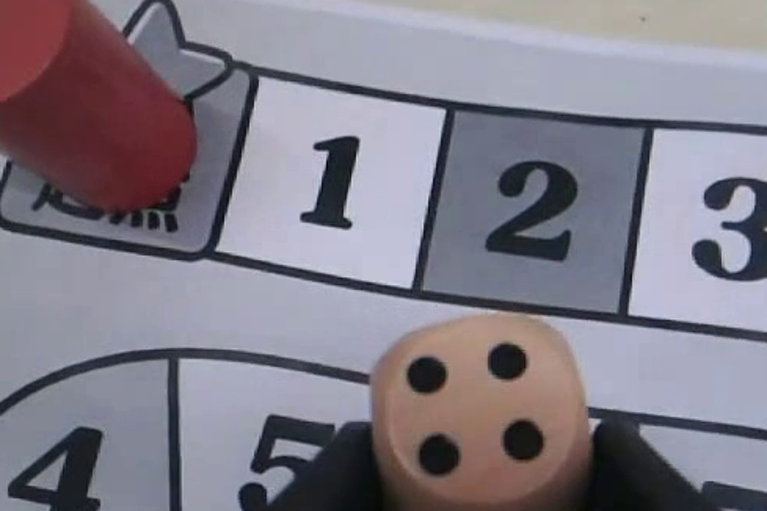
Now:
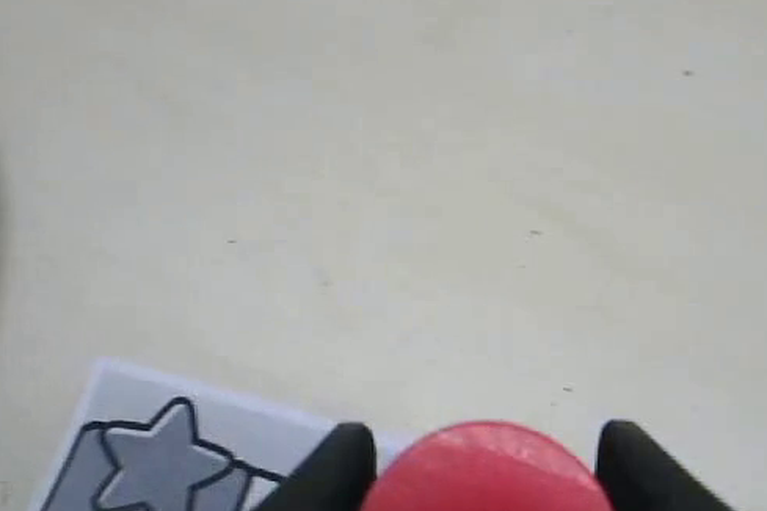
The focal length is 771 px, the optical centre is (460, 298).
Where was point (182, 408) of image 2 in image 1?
[160, 7]
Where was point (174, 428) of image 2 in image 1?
[155, 33]
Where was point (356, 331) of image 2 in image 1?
out of view
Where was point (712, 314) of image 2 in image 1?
out of view
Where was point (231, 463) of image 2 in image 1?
[230, 64]
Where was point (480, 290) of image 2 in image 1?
out of view
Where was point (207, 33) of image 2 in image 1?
out of view
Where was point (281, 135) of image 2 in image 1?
out of view
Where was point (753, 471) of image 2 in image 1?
out of view
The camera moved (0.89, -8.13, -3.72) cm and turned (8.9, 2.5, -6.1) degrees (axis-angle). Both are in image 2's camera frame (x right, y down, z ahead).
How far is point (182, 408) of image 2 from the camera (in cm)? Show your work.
In image 1: (160, 7)
Lens distortion: small
Corrected for the turn = (160, 7) rotated by (-8.9, -2.5, 6.1) degrees = (162, 103)
Parallax in y = 103 − 408 = -305 px
Pixels from centre = 103 − 298 = -195 px
Depth = (focal length × move down − pixels from centre × move ahead) / parallax = (771 × (-8.13) − (-195) × (-3.72)) / (-305) = (-6268.23 − 725.4) / (-305) = -6993.63 / (-305) = 22.9 cm
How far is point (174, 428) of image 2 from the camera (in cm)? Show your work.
In image 1: (155, 33)
Lens distortion: small
Corrected for the turn = (155, 33) rotated by (-8.9, -2.5, 6.1) degrees = (153, 126)
Parallax in y = 126 − 428 = -302 px
Pixels from centre = 126 − 298 = -172 px
Depth = (focal length × move down − pixels from centre × move ahead) / parallax = (771 × (-8.13) − (-172) × (-3.72)) / (-302) = (-6268.23 − 639.84) / (-302) = -6908.07 / (-302) = 22.9 cm
